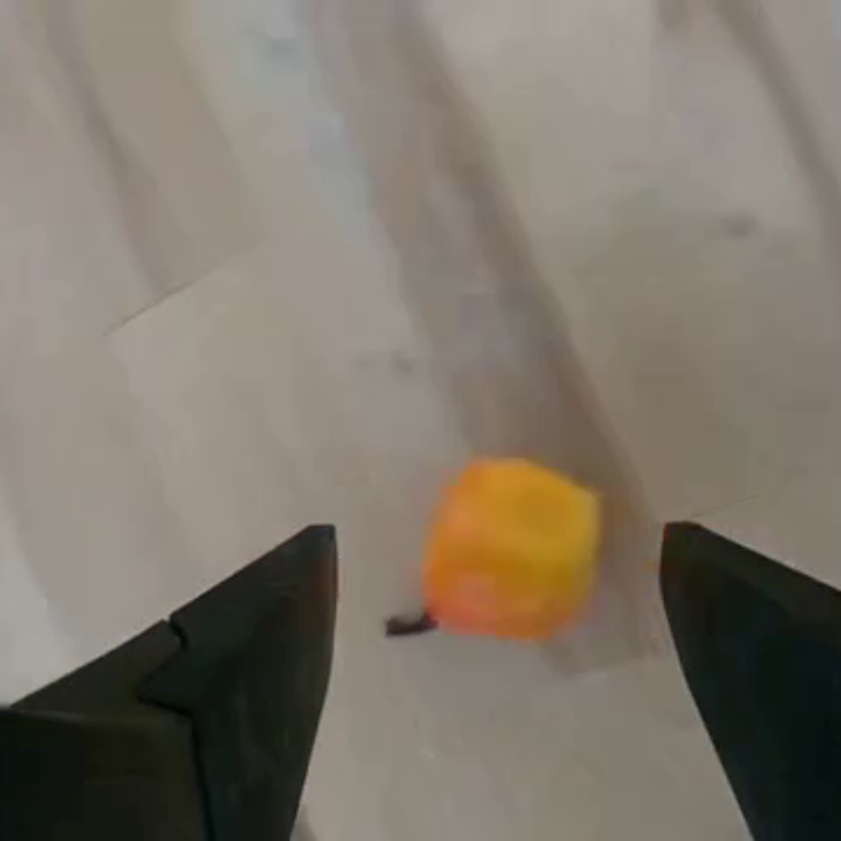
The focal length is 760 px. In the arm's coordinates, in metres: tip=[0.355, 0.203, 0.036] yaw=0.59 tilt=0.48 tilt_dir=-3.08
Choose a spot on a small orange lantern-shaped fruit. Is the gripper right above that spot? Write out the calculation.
Small orange lantern-shaped fruit: at (510, 552)
Where the gripper would land: (504, 552)
Error right in the image ≈ 0.001 m
Error up in the image ≈ -0.001 m
Image right, in the arm's axes = (cos(yaw), sin(yaw)) = (cos(0.59), sin(0.59)) = (0.831, 0.556)
Image up, in the arm's axes = (-sin(yaw), cos(yaw)) = (-0.556, 0.831)
Move = error right × image right + error up × image up = 0.001 × (0.831, 0.556) + (-0.001) × (-0.556, 0.831) = (0.001, 0.000) m
Target = tip + move = (0.355, 0.203) + (0.001, 0.000) = (0.356, 0.203) m
Distance to move = √(0.001² + 0.000²) = 0.001 m
Lined up (within 0.02 m)? 0.001 < 0.02, so yes
